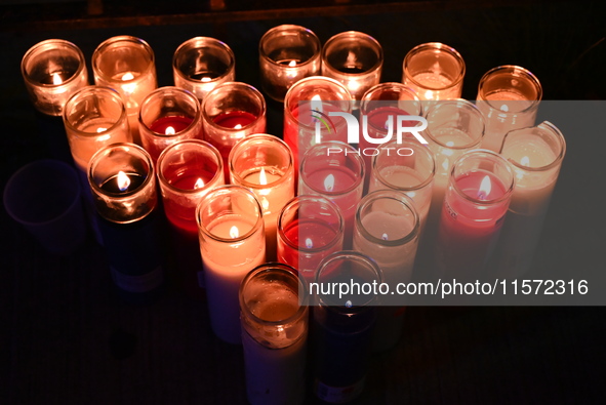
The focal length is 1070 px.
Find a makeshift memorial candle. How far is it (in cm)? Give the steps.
Location: (389, 251)
Opposite edges: (387, 190), (391, 346)
Size in pixels = √((391 - 387)² + (346 - 190)²) = 156 px
Physical size ≈ 15.0 cm
Depth = focal length · physical size / size in pixels = 1070 · 15.0 / 156 = 102.9 cm
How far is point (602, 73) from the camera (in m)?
1.302
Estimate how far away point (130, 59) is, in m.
1.159
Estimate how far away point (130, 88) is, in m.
1.119
